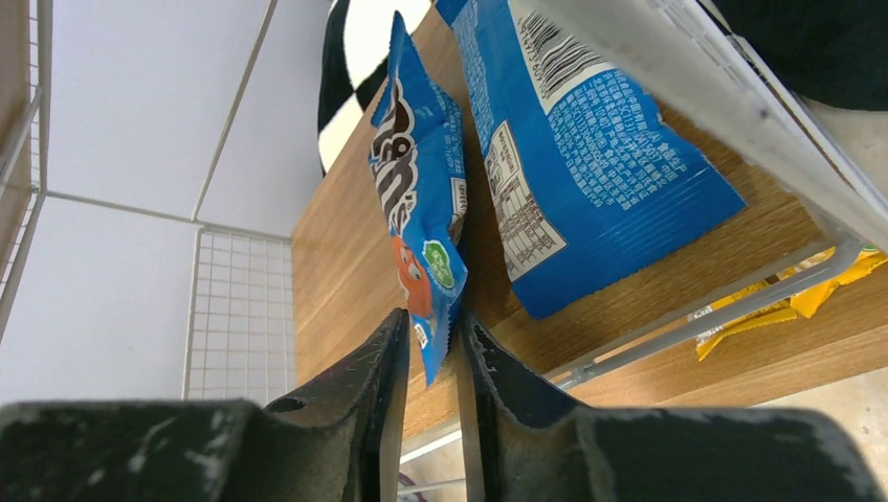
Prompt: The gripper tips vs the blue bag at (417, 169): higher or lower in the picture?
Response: lower

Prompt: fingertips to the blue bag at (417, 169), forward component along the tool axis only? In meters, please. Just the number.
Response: 0.032

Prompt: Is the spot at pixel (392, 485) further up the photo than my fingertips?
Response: no

